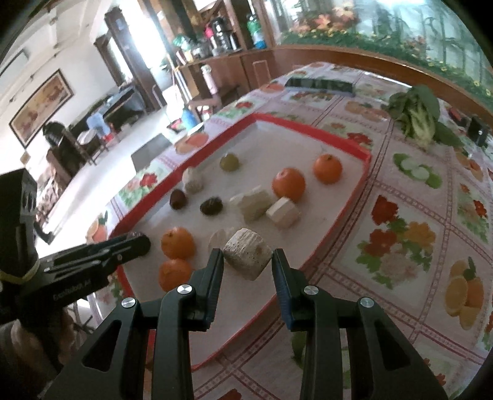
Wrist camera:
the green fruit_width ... 2.6 cm
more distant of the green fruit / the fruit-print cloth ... The green fruit
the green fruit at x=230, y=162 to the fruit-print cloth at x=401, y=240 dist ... 22.3 cm
